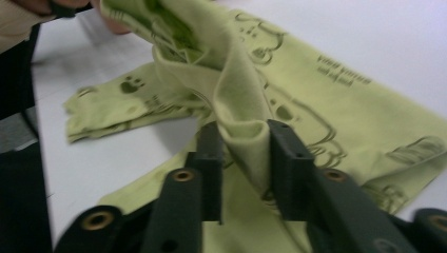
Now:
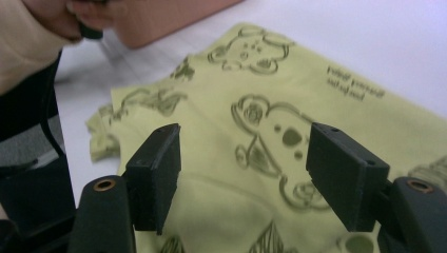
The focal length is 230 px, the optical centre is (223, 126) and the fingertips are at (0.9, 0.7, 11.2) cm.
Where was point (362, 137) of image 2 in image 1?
[348, 120]
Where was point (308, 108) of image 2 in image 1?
[299, 93]
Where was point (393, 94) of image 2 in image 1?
[379, 82]
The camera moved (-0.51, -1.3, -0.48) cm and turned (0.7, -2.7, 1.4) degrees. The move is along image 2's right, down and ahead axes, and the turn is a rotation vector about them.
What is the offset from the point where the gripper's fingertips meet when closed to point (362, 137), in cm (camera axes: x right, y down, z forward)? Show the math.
Match in image 1: (348, 120)
Lens distortion: small
With the camera's turn undone = (348, 120) rotated by (-0.7, 2.7, -1.4) degrees = (362, 119)
Shift in y = 119 - 137 = -18 px
Pixels from centre = 119 - 126 = -7 px
Depth = (focal length · move down - pixels from centre · move ahead) / shift = (230 · (-1.3) - (-7) · (-0.48)) / (-18) = (-299 - 3.36) / (-18) = -302.36 / (-18) = 16.8 cm
Right of the camera = (x - centre x) · depth / focal length = (362 - 223) · 16.8 / 230 = 10.2 cm
Down from the camera = (y - centre y) · depth / focal length = (137 - 126) · 16.8 / 230 = 0.8 cm
Offset = (right, down, depth) - fingertips = (10.2, 0.8, 16.8) - (0.9, 0.7, 11.2) = (9.3, 0.1, 5.6) cm
If I closed now, would that point be between the fingertips? no
